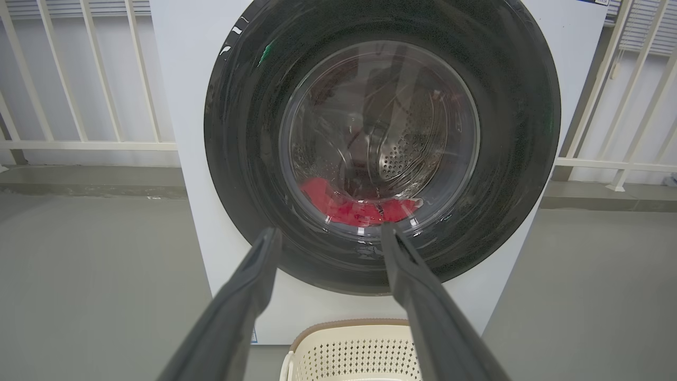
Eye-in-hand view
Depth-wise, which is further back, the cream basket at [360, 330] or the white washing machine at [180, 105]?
cream basket

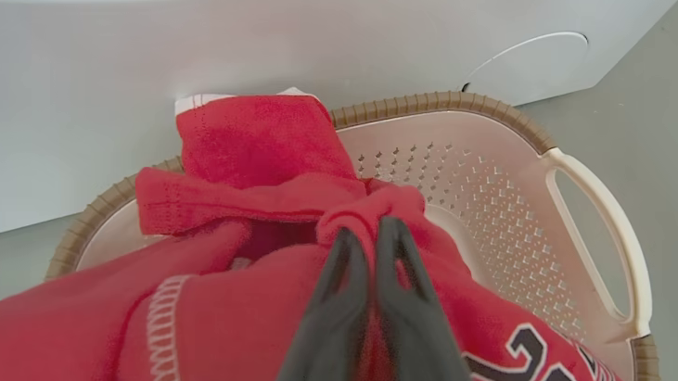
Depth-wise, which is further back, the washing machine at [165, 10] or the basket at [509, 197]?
basket

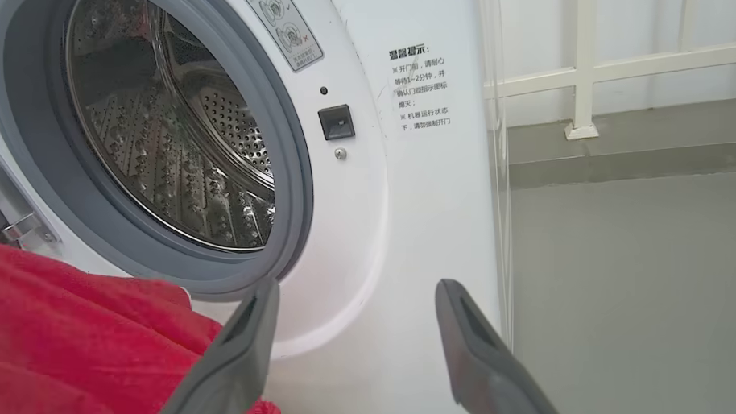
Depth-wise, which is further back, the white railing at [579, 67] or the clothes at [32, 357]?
white railing

